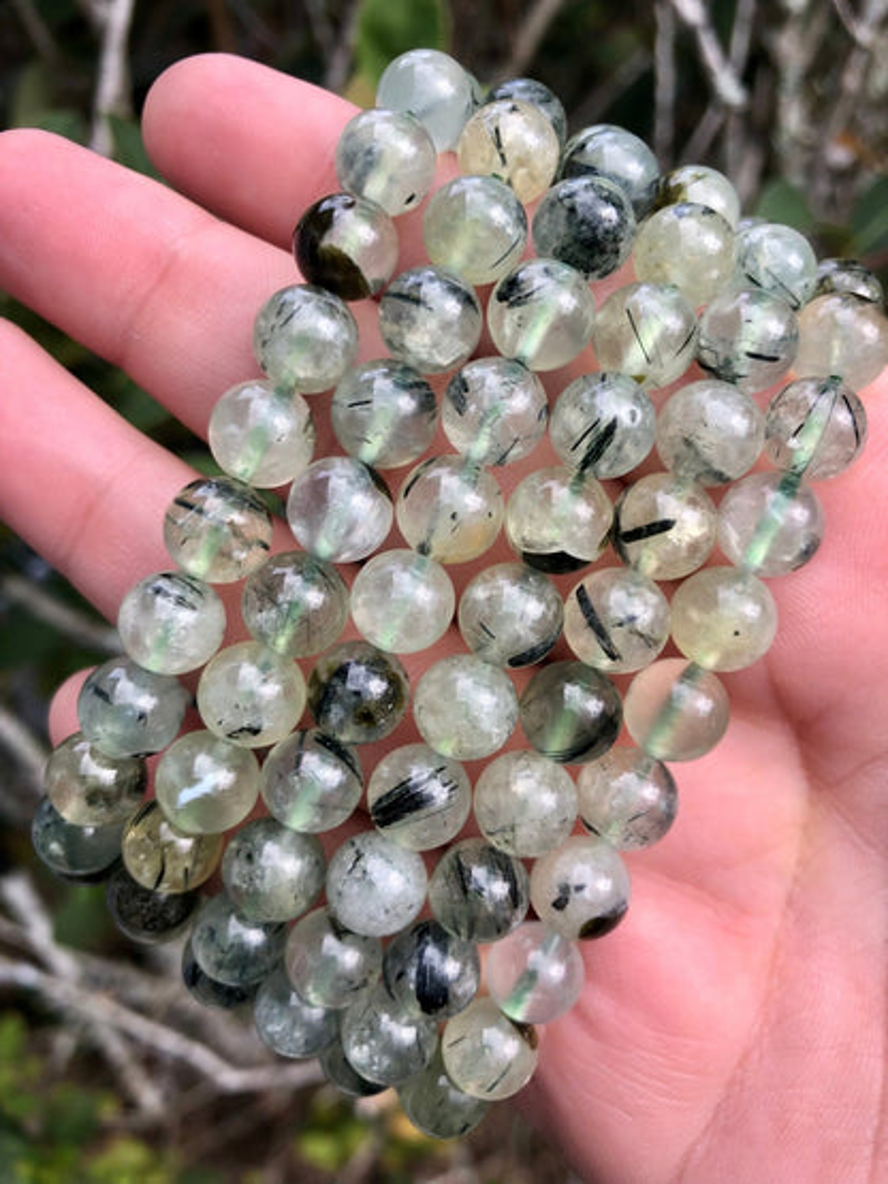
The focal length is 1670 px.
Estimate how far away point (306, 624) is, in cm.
15.9
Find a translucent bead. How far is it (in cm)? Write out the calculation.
Location: (541, 314)
Endpoints: (521, 361), (562, 263)
Size in pixels = sqrt((562 - 521)**2 + (361 - 263)**2) = 106 px
Physical size ~ 1.0 cm
Distance = focal length * physical size / size in pixels = 1670 * 1.0 / 106 = 15.8 cm
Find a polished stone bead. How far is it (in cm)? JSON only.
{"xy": [479, 890], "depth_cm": 15.8}
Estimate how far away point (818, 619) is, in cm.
17.1
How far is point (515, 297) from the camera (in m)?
0.16
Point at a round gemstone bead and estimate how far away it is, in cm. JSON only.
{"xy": [581, 888], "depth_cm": 16.2}
